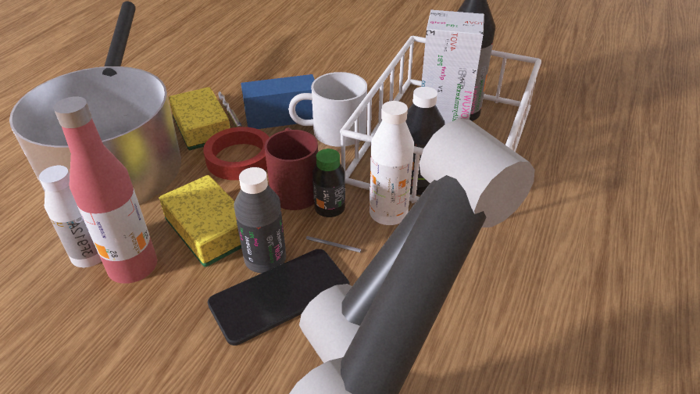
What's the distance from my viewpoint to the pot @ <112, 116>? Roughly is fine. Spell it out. Eighty-nine centimetres.
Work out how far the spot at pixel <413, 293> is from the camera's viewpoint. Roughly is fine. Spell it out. Thirty-seven centimetres.
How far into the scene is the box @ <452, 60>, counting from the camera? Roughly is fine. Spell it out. Seventy-six centimetres.
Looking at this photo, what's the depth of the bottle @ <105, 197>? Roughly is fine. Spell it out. Fifty-nine centimetres.
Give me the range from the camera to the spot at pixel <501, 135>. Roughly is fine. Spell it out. Ninety centimetres.
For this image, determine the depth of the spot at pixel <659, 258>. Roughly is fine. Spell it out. Seventy centimetres.
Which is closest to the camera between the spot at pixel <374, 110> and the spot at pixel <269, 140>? The spot at pixel <269, 140>.
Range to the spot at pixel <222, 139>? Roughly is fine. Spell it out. Eighty-six centimetres.
